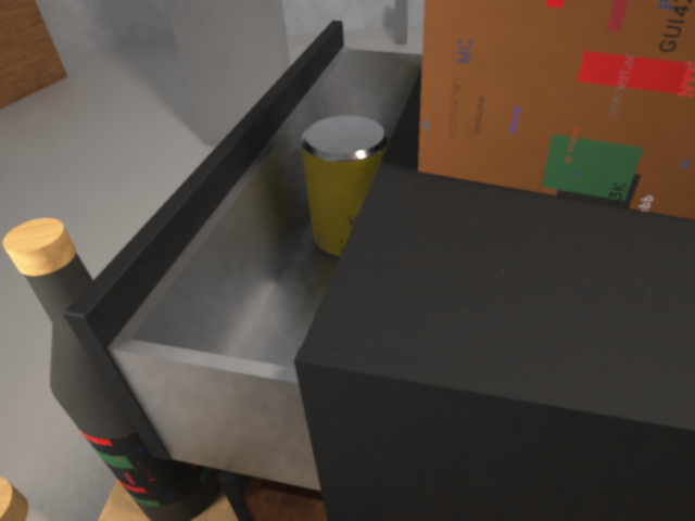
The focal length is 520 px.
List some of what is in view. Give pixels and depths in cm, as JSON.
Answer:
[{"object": "can", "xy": [340, 174], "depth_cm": 41.8}]

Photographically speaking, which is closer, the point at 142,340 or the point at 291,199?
the point at 142,340

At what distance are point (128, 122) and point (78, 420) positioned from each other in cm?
235.1

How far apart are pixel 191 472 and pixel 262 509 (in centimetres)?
9.7

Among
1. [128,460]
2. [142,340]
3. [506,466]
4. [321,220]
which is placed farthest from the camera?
[321,220]

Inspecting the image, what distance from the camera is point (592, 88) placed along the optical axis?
0.24 m

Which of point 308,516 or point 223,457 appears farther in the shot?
point 308,516

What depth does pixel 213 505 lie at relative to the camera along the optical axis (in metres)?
0.48

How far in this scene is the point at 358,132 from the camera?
1.424ft

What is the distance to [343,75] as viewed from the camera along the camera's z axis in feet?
1.88

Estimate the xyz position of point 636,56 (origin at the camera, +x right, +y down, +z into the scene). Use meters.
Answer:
(0.134, -0.094, 0.228)

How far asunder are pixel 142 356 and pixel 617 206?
266 mm

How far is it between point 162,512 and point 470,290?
1.201ft

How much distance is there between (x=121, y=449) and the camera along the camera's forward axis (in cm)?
38.4

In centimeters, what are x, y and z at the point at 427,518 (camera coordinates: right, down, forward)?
(4.4, 14.2, 28.2)

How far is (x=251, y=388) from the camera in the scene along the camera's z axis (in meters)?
0.26

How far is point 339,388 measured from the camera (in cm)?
21.8

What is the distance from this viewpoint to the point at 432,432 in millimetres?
222
